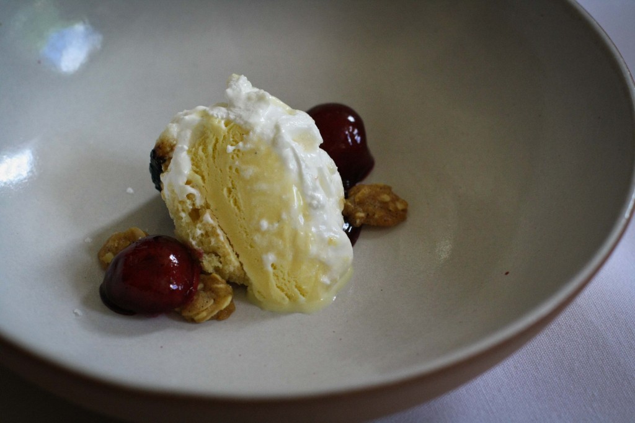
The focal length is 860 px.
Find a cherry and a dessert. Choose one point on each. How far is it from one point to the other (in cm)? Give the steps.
Cherry: at (150, 276), depth ≈ 19.1 cm
Dessert: at (250, 209), depth ≈ 19.8 cm
Difference in the image plane ≈ 2.6 cm
Depth difference = 19.8 − 19.1 = 0.7 cm
Distance = √(difference in the image plane² + depth difference²) = √(2.6² + 0.7²) = 2.7 cm
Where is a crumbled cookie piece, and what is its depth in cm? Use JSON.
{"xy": [374, 206], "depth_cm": 22.3}
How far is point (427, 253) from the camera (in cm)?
21.5
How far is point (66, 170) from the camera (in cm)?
23.1
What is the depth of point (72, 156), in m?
0.234
